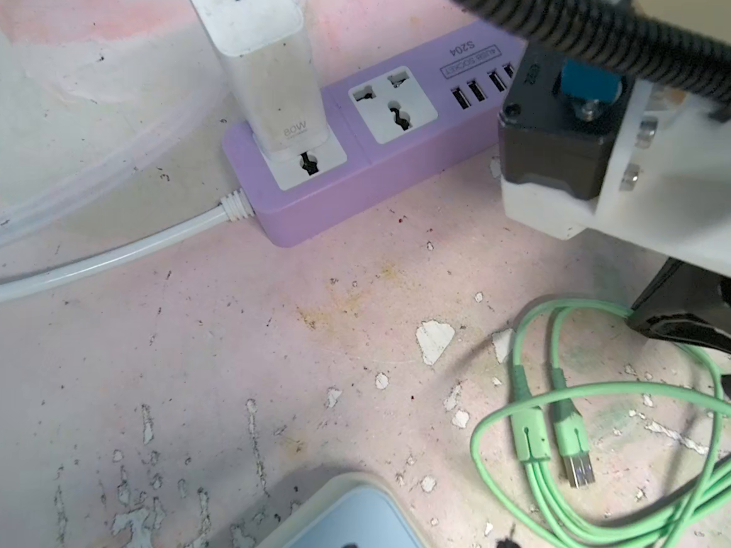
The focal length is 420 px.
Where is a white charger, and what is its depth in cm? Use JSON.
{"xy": [256, 35], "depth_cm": 14.7}
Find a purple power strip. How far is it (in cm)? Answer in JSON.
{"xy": [360, 167], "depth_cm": 19.4}
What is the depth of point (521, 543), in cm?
18.4
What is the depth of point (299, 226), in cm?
20.2
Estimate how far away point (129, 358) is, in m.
0.192
